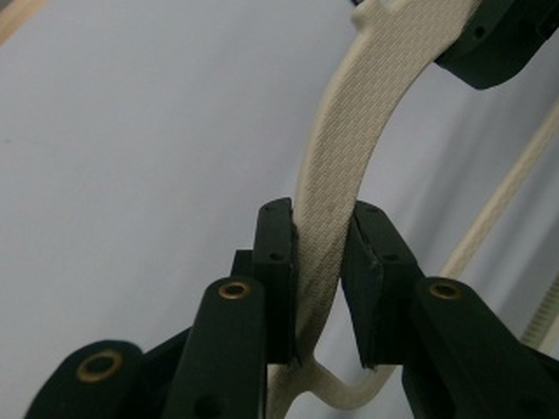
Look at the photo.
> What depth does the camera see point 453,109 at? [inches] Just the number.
7.5
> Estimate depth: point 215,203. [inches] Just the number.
7.9
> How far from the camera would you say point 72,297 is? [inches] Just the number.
7.8
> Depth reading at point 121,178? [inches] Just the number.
8.8
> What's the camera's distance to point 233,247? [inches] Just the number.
7.4
